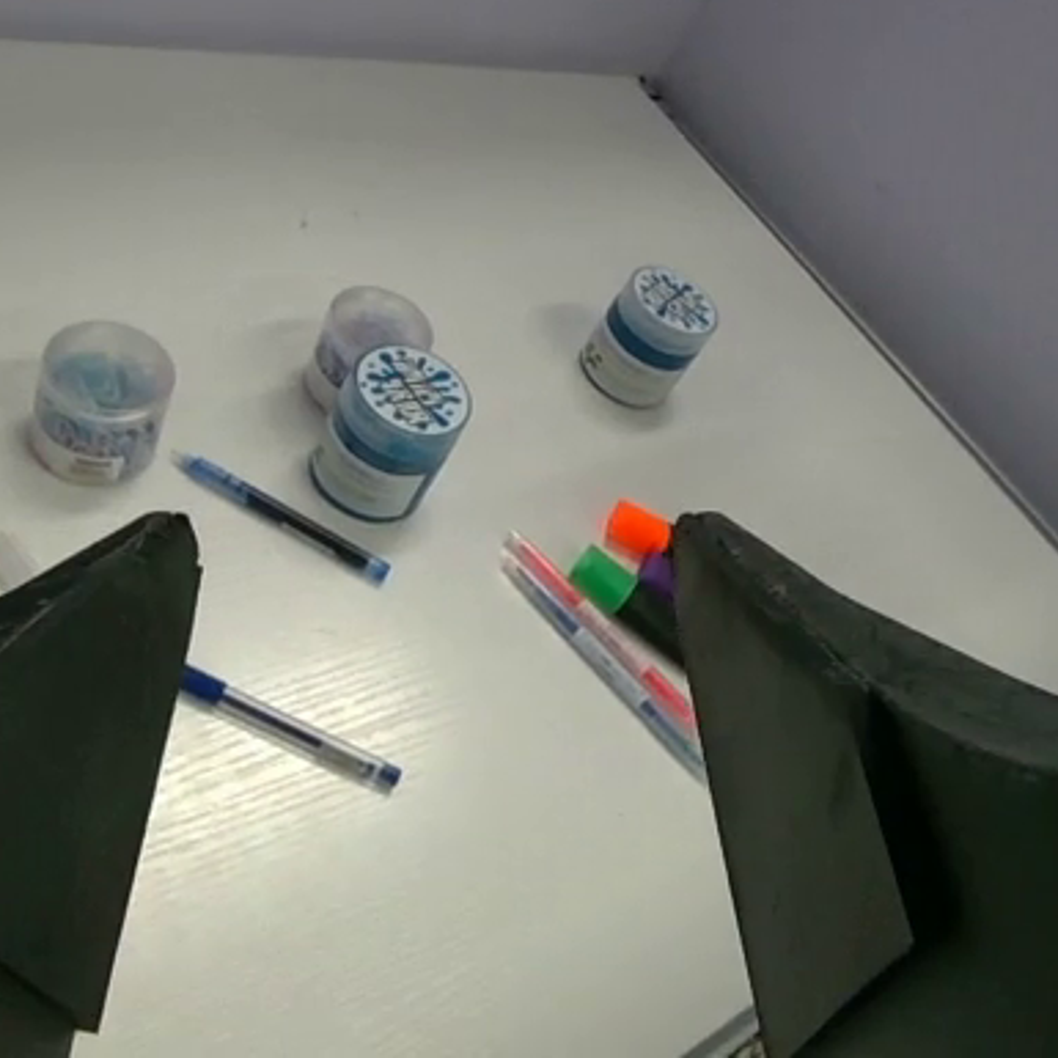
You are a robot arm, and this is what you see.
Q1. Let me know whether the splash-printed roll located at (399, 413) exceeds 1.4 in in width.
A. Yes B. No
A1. A.

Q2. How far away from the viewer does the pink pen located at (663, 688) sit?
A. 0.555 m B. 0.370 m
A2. A.

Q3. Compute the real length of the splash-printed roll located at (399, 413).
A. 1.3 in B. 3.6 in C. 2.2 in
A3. B.

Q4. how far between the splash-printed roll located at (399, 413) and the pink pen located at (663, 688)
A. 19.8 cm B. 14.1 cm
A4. A.

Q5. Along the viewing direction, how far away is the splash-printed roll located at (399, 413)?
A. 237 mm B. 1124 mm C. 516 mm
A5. C.

